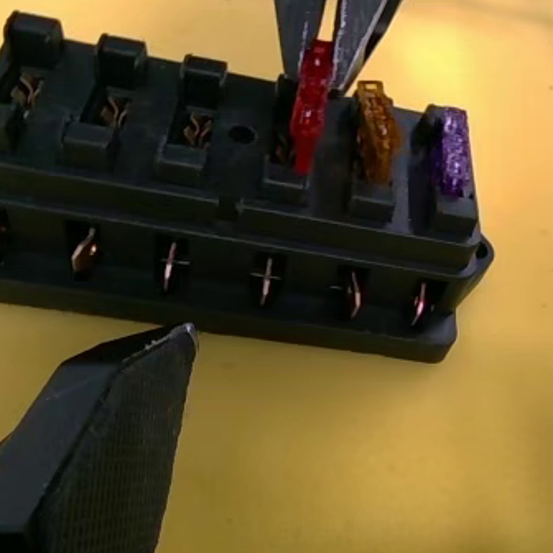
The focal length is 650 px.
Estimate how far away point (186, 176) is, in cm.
10.4
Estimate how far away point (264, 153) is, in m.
0.11
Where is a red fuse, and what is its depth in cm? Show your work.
Pixel: (315, 68)
Endpoints: (298, 171), (321, 41)
Size in pixels = √((321 − 298)² + (171 − 41)²) = 132 px
Real size ≈ 2.1 cm
Depth = focal length × real size ÷ size in pixels = 650 × 2.1 ÷ 132 = 10.3 cm
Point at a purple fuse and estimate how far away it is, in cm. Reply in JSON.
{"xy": [451, 157], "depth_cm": 11.6}
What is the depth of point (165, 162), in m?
0.10
